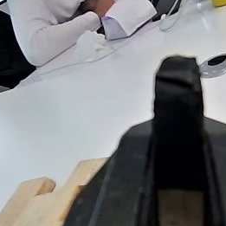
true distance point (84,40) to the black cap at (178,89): 0.647 meters.
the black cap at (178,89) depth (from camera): 0.069 meters.
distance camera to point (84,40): 0.686 meters.
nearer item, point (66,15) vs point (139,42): Point (139,42).
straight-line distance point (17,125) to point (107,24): 0.337 meters.
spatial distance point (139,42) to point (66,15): 0.541 meters.
